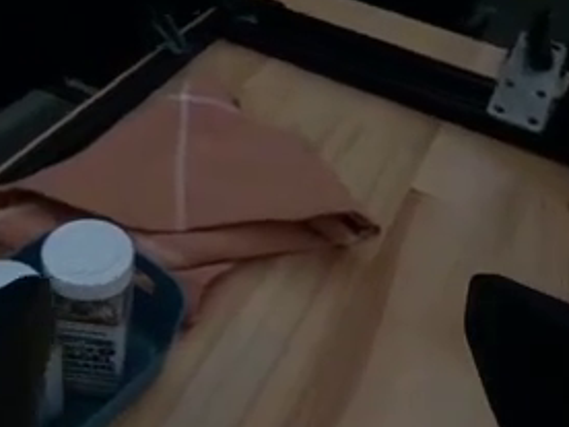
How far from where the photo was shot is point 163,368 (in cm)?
41.2

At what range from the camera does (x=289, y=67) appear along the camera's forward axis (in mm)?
700

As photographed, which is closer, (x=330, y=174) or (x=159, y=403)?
(x=159, y=403)

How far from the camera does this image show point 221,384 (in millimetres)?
412

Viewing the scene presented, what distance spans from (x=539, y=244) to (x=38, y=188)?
0.390 meters

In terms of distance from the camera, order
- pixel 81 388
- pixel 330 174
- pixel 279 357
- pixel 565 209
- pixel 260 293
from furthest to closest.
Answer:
pixel 565 209 → pixel 330 174 → pixel 260 293 → pixel 279 357 → pixel 81 388

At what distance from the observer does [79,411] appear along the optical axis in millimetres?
375

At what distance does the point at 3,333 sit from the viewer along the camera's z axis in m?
0.080

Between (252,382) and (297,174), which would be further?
(297,174)

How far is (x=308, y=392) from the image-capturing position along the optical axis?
0.419 m

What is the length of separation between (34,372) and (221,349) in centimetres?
34.4

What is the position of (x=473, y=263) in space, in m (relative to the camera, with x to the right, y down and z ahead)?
(0.142, 0.037, 0.530)

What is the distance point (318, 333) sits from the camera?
1.487ft

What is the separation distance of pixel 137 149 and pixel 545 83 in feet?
1.401

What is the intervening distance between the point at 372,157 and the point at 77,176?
263 millimetres

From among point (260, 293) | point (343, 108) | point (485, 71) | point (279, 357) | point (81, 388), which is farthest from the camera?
point (485, 71)

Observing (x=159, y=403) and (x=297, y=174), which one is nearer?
(x=159, y=403)

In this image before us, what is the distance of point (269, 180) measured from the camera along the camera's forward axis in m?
0.508

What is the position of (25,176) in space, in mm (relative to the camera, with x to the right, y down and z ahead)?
(-198, -28, 492)

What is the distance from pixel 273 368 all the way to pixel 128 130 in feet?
0.772

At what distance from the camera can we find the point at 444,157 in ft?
2.055

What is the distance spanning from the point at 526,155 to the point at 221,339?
366 mm

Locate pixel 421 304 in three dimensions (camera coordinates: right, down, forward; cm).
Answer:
(9.5, 6.4, 48.9)
